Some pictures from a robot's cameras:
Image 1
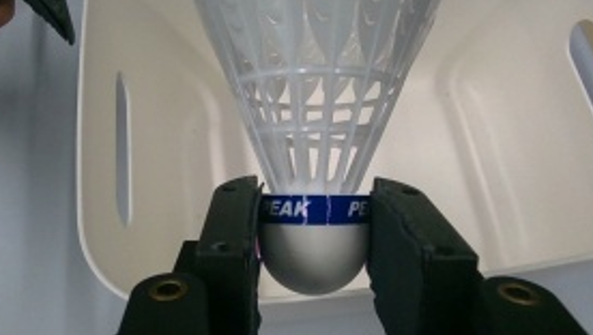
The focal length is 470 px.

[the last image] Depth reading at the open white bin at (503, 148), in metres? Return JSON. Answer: {"estimate_m": 0.330}
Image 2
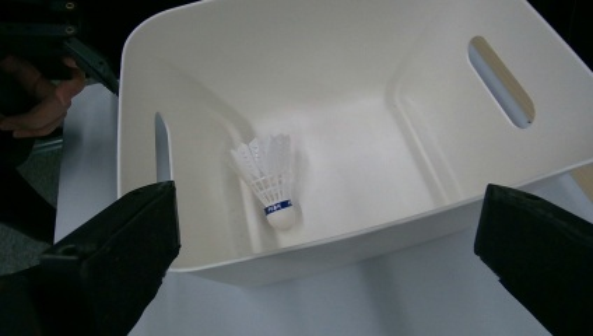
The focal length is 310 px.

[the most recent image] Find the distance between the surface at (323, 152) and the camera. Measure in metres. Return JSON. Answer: {"estimate_m": 0.315}
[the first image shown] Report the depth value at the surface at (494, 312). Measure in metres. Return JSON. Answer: {"estimate_m": 0.064}
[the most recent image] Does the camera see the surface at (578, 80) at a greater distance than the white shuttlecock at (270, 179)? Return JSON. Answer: {"estimate": false}
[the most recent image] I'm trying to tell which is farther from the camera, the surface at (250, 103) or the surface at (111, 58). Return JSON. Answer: {"estimate": "surface at (111, 58)"}
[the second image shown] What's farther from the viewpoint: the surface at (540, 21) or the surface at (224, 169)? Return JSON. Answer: {"estimate": "surface at (224, 169)"}
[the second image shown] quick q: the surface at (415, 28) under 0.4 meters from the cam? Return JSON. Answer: {"estimate": true}
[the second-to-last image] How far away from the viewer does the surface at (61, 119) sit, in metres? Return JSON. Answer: {"estimate_m": 0.342}
